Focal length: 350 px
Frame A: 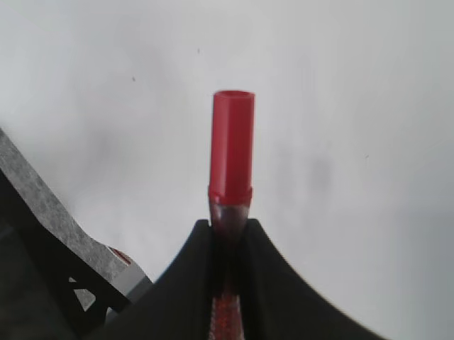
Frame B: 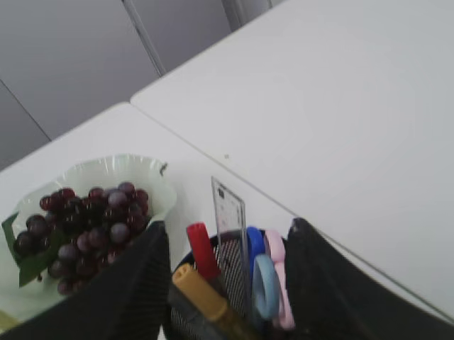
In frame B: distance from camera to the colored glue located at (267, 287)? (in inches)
6.4 inches

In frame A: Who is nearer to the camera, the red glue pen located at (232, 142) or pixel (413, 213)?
The red glue pen located at (232, 142)

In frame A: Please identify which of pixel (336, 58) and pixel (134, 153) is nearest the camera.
Pixel (336, 58)

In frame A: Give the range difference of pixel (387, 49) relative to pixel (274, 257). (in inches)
4.2 inches

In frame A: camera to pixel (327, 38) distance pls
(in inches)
8.3 inches

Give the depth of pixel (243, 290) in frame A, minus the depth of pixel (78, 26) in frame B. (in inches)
-36.2 inches

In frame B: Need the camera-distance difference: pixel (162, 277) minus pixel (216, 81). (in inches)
-20.6 inches

